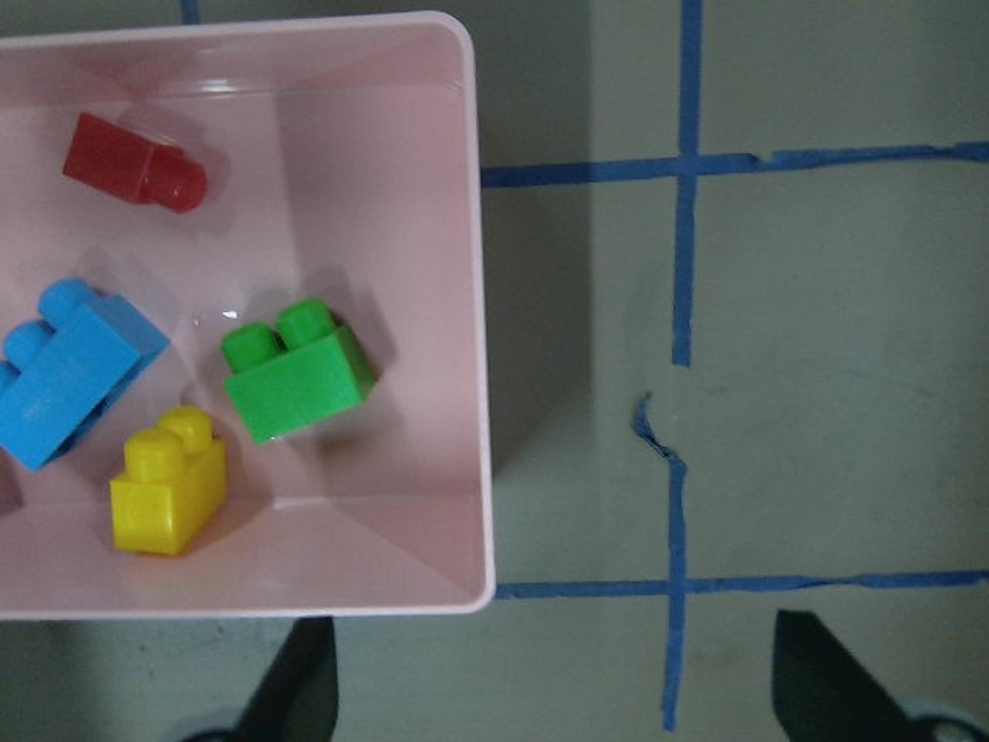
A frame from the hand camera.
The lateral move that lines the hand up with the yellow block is 17.5 centimeters left.
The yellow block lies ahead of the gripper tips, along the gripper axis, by 19.4 centimeters.
